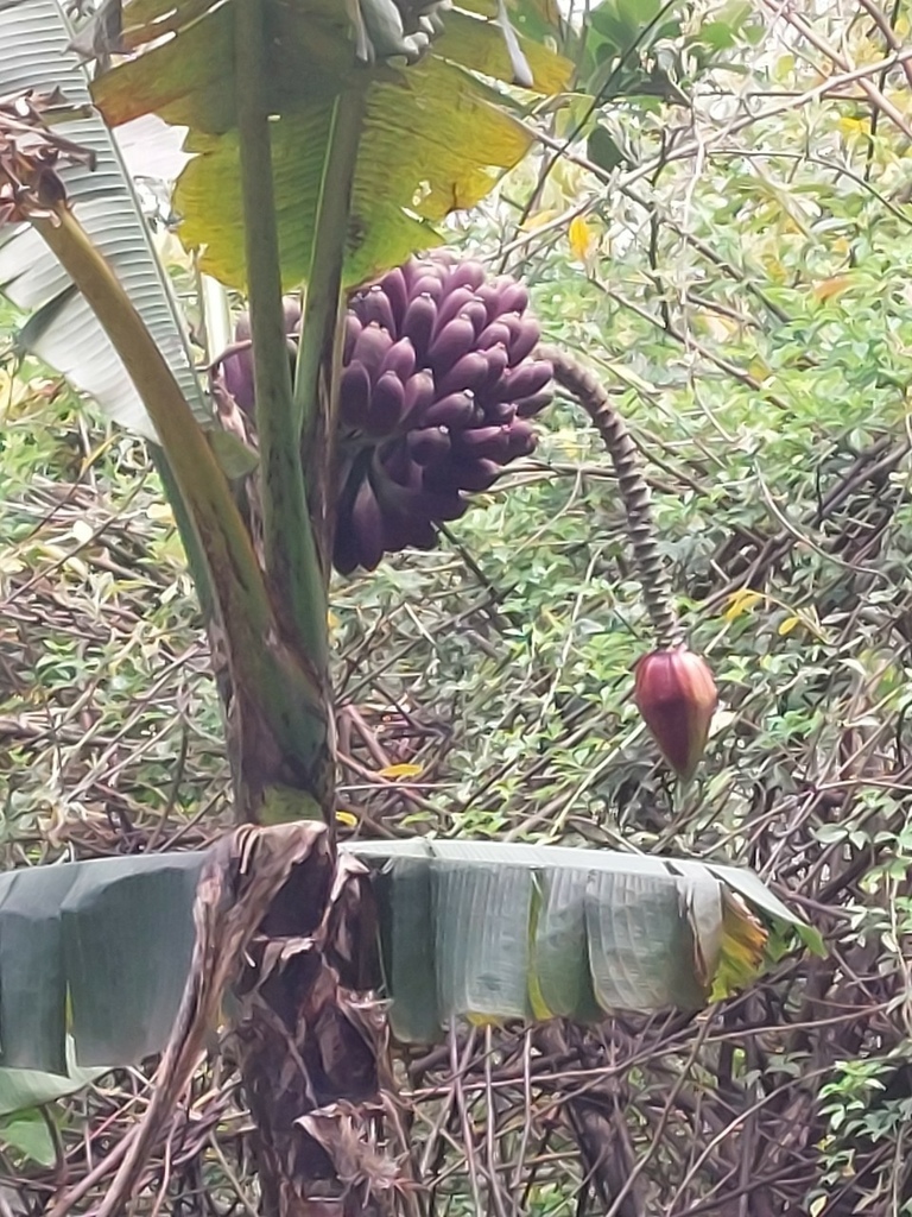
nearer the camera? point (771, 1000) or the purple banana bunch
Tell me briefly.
Going with the purple banana bunch.
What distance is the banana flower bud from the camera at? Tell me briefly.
About 2.84m.
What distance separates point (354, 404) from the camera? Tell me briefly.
Close to 3.01m.
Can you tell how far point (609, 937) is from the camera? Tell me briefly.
Around 2.80m.
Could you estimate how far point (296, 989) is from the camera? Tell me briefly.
The camera is 2.66m from point (296, 989).
